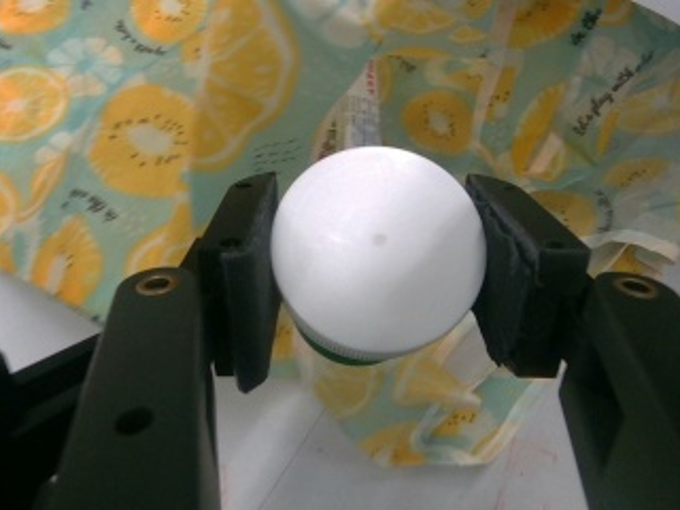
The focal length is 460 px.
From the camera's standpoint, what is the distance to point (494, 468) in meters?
0.225

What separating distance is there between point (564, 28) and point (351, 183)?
0.193 metres

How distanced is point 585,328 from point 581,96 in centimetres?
21.4

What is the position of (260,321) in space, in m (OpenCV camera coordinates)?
(-0.013, 0.011, 0.073)

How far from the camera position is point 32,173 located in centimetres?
23.9

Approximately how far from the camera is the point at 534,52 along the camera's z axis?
0.738 feet

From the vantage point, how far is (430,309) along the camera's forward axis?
3.10 inches

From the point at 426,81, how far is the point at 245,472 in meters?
0.245

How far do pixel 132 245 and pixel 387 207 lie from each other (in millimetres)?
119

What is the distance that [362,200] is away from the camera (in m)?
0.081

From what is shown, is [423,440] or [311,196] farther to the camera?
[423,440]

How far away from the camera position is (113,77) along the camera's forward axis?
0.269 m

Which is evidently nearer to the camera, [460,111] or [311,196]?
[311,196]

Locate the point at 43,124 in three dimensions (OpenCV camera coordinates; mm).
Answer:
(-163, -72, 251)

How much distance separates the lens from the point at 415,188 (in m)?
0.084

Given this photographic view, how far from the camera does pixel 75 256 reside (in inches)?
6.57

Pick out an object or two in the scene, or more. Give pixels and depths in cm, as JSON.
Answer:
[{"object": "small white jar", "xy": [379, 249], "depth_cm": 7.8}]

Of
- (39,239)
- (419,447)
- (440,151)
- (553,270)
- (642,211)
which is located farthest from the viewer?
(440,151)
